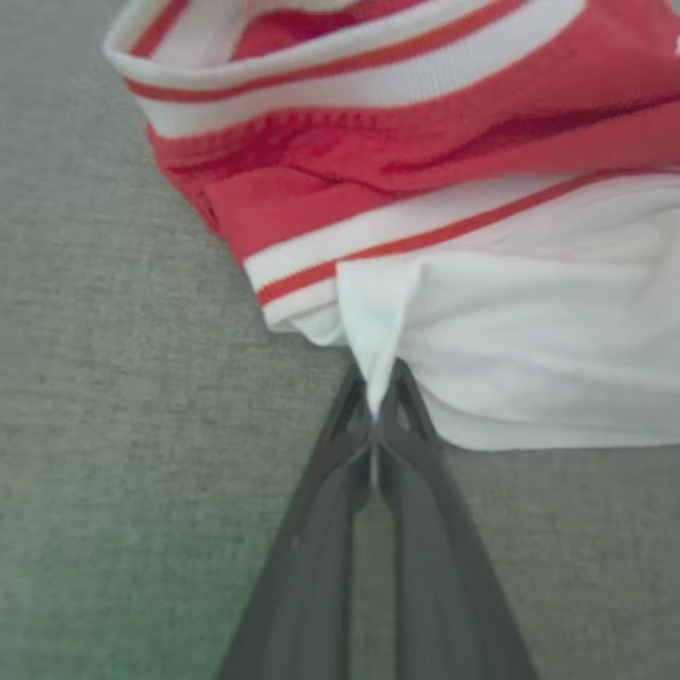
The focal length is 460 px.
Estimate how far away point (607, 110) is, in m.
0.107
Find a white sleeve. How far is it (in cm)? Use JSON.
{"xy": [596, 348], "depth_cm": 10.6}
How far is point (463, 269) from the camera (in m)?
0.104
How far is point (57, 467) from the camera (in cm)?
9.1
